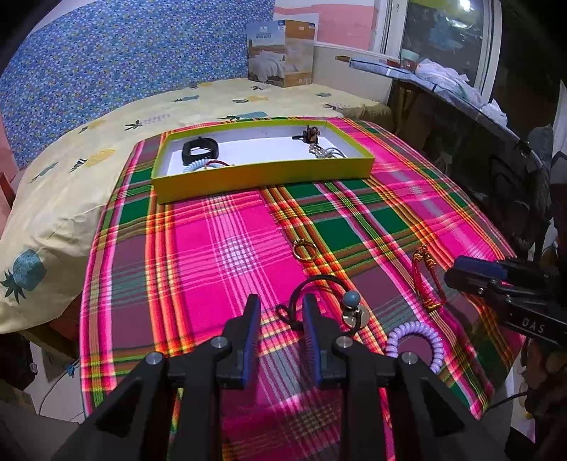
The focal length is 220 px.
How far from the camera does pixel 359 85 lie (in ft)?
3.59

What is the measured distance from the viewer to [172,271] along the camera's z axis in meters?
0.16

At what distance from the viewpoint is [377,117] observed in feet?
3.11

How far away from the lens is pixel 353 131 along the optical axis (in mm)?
419

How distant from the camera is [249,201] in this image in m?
0.23

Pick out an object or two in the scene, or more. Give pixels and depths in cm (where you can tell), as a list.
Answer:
- plaid-covered counter [220,255]: 17.8 cm
- black cord bracelet [351,299]
- yellow tray [262,174]: 23.1 cm
- gold ring [304,249]

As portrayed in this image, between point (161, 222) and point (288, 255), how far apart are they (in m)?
0.13

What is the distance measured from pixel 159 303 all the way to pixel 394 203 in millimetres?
280

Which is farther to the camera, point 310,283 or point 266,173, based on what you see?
point 266,173

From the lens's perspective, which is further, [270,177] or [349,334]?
[270,177]

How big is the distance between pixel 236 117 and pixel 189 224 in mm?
607

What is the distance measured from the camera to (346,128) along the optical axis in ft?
1.39

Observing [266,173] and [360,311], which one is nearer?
[360,311]

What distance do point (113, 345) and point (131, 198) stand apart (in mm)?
181

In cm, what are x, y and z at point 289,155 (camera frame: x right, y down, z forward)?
(1.4, -13.1, 30.5)

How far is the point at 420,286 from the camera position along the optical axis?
169 mm

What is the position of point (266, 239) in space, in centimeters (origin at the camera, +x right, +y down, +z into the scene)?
(-1.2, -0.4, 19.3)

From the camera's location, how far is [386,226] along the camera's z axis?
22.1 centimetres
